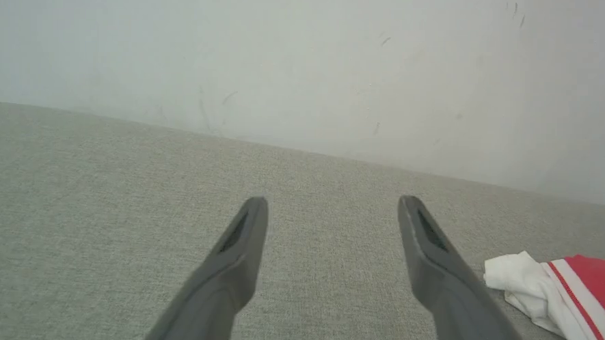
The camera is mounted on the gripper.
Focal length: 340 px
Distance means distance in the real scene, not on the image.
**Question:** Work out how far point column 521, row 304 is from point column 54, row 99. Tell me briefly.
**Answer:** 61.6 cm or so.

**Question:** Checking: how far is point column 7, row 221 from my camera right now? Tell me briefly.
**Answer:** It's roughly 22.7 cm from the lens.

**Question:** Is the camera more than 60 cm away from point column 165, row 189? Reply YES or NO.
**Answer:** NO.

**Question:** camera to point column 521, row 304 longer than camera to point column 205, row 112? Reply YES or NO.
**Answer:** NO.

**Question:** How far away from the viewer does point column 54, row 99 sit? Tell me briefly.
**Answer:** It's 51.4 cm away.

**Question:** How far back from the lens is point column 539, row 26? Tell me briefly.
**Answer:** The camera is 42.7 cm from point column 539, row 26.

